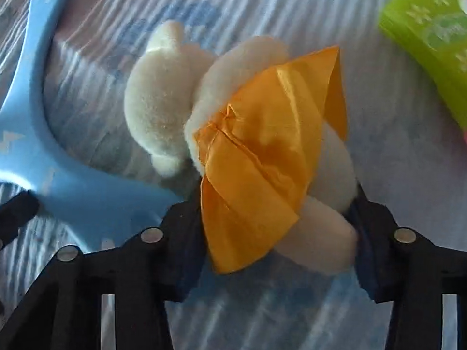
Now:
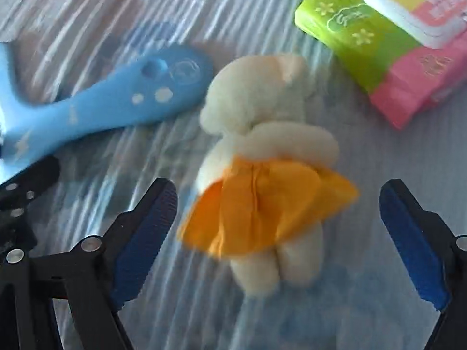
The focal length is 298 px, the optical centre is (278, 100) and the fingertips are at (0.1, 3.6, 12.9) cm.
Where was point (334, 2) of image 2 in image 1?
[430, 8]
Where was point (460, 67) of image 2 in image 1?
out of view
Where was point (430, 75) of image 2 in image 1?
out of view
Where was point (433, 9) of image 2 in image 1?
out of view
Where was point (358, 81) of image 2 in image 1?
[452, 114]
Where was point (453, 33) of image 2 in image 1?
out of view
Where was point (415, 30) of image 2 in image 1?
out of view
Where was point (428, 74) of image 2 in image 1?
out of view
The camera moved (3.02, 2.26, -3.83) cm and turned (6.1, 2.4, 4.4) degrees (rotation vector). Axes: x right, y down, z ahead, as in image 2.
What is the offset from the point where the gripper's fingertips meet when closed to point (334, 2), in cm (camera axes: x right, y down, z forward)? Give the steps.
Same point in image 1: (430, 8)
Lens distortion: too large to triangulate
Depth ≈ 16.9 cm
Right of the camera ≈ 3.3 cm
Down from the camera ≈ -5.8 cm
From the fingertips = (right, down, depth) − fingertips = (3.3, -5.8, 16.9) − (0.1, 3.6, 12.9) = (3.2, -9.4, 4.0) cm
Is that point where the fingertips would close? no
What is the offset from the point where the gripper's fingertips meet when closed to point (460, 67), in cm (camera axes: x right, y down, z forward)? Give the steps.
Same point in image 1: out of view, so can't triangulate
Depth ≈ 13.8 cm
Right of the camera ≈ 9.8 cm
Down from the camera ≈ -1.8 cm
From the fingertips = (right, down, depth) − fingertips = (9.8, -1.8, 13.8) − (0.1, 3.6, 12.9) = (9.7, -5.4, 0.9) cm
Is that point where the fingertips would close? no
